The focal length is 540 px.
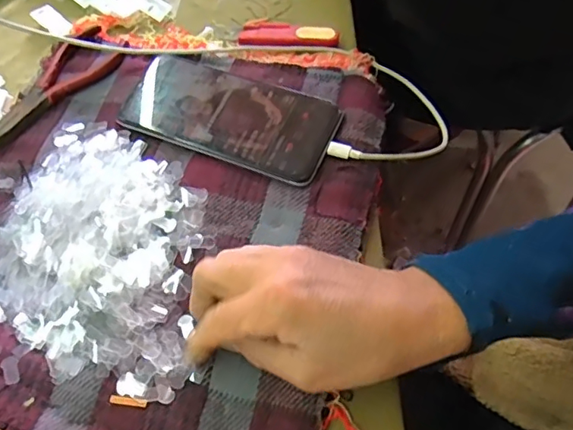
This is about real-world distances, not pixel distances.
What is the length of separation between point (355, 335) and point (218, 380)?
93 mm

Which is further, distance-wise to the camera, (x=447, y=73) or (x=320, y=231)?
(x=447, y=73)

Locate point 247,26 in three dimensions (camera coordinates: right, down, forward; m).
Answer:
(-0.035, -0.167, 0.477)

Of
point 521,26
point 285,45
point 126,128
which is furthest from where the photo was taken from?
point 521,26

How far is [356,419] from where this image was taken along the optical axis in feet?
1.008

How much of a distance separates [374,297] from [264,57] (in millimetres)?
248

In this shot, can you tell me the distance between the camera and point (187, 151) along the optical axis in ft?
1.284

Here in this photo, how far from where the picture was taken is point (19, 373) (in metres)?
0.306

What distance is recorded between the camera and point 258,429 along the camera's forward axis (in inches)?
11.59

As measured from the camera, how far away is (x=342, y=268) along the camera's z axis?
29.1cm

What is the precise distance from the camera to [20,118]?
41.4 centimetres

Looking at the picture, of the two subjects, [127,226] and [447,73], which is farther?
[447,73]

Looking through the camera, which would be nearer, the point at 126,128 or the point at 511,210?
the point at 126,128

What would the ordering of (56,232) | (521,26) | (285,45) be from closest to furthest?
(56,232) → (285,45) → (521,26)

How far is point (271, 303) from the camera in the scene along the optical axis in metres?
0.260

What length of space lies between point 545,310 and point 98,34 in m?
0.404

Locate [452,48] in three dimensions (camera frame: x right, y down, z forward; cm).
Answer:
(19.3, -19.4, 63.5)

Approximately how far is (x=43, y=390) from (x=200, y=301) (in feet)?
0.352

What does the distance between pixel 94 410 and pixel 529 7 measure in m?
0.599

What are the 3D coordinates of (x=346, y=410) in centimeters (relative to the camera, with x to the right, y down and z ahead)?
(3.4, 11.2, 30.9)

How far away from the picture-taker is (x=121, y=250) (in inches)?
13.67

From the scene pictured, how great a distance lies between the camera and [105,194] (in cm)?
36.5

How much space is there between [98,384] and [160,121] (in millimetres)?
194
